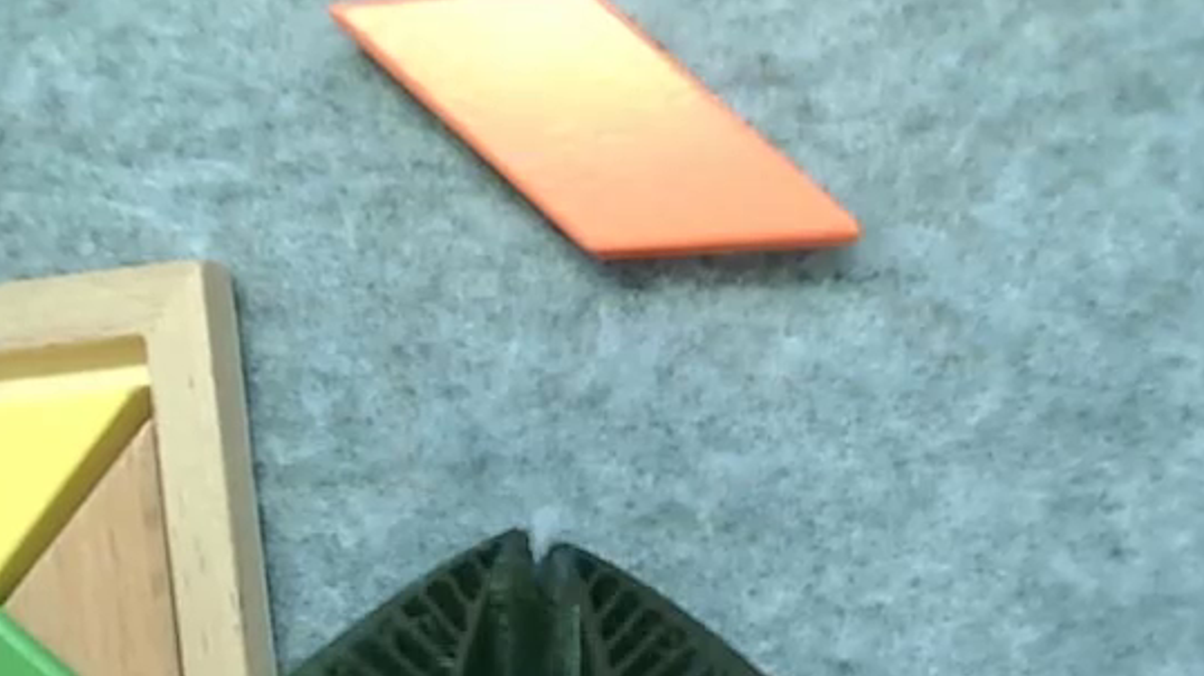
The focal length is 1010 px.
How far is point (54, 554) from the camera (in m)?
0.14
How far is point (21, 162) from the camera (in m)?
0.15
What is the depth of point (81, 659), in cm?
14.1
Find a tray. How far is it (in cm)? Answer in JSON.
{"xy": [211, 437], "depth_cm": 13.8}
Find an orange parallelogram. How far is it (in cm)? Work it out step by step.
Position in the image: (594, 115)
Endpoints: (526, 199), (659, 47)
Apparent size = sqrt((659 - 526)**2 + (199 - 47)**2) = 202 px
Physical size ~ 2.6 cm
Depth = focal length * physical size / apparent size = 1010 * 2.6 / 202 = 13.0 cm
